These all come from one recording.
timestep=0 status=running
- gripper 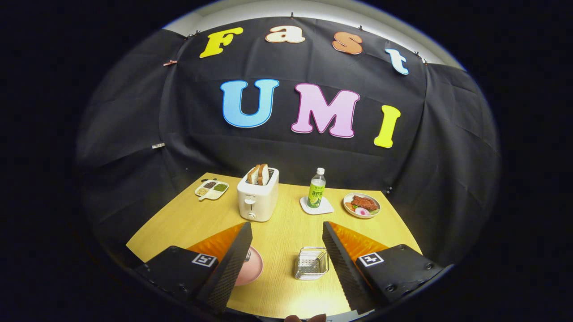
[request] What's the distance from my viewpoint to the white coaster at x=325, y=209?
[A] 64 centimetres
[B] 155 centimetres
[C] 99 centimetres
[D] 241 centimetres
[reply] [A] 64 centimetres
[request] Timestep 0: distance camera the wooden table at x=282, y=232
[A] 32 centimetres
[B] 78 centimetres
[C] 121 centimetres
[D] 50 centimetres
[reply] [D] 50 centimetres
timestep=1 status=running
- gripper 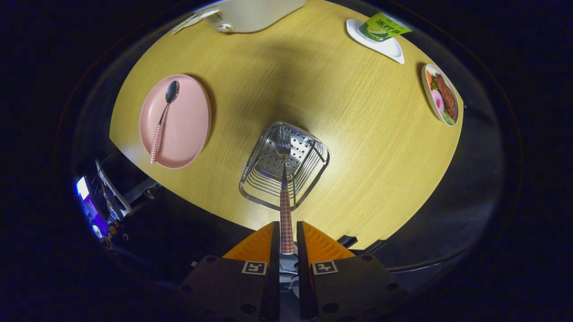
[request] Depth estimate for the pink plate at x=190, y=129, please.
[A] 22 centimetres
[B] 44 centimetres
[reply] [A] 22 centimetres
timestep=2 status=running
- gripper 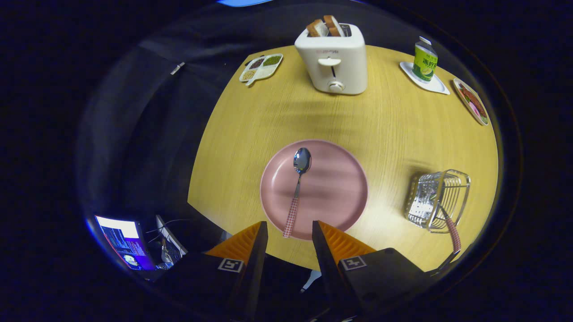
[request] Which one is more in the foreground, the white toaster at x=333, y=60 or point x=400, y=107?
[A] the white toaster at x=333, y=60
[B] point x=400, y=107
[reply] [A] the white toaster at x=333, y=60
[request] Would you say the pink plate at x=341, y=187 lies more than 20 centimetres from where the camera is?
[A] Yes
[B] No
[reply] [A] Yes
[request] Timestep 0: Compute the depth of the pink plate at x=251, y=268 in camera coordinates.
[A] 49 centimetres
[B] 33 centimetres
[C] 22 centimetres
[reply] [B] 33 centimetres
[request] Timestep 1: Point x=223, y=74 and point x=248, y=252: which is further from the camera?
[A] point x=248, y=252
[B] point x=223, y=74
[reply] [B] point x=223, y=74
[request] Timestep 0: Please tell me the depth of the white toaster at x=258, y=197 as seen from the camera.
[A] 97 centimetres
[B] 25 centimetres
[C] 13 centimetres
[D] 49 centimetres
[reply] [D] 49 centimetres
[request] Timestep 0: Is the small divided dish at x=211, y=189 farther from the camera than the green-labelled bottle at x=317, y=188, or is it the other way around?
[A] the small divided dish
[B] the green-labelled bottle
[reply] [A] the small divided dish
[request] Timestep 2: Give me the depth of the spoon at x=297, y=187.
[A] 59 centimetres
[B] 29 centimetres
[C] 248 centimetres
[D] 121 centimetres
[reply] [B] 29 centimetres
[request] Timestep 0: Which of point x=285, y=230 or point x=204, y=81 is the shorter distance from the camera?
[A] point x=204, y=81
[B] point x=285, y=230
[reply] [B] point x=285, y=230
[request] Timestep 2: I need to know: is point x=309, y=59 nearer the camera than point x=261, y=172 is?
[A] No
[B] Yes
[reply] [B] Yes
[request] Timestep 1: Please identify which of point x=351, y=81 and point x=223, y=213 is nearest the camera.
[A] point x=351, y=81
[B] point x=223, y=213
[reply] [A] point x=351, y=81
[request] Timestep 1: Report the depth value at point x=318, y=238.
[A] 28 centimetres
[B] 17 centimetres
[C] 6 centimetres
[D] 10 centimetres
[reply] [D] 10 centimetres
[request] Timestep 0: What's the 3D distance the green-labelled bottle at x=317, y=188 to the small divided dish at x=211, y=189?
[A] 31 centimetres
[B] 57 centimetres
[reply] [B] 57 centimetres
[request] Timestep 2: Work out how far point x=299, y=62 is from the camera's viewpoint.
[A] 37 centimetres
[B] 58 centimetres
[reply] [A] 37 centimetres
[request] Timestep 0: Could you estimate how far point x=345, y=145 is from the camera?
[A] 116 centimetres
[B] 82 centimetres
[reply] [B] 82 centimetres
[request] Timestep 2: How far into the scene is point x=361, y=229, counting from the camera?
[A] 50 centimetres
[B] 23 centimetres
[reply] [B] 23 centimetres
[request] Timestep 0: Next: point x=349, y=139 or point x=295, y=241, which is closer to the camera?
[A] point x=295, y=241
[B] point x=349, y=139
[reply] [A] point x=295, y=241
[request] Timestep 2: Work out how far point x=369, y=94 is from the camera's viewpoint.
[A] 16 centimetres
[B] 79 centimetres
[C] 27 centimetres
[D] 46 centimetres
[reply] [C] 27 centimetres
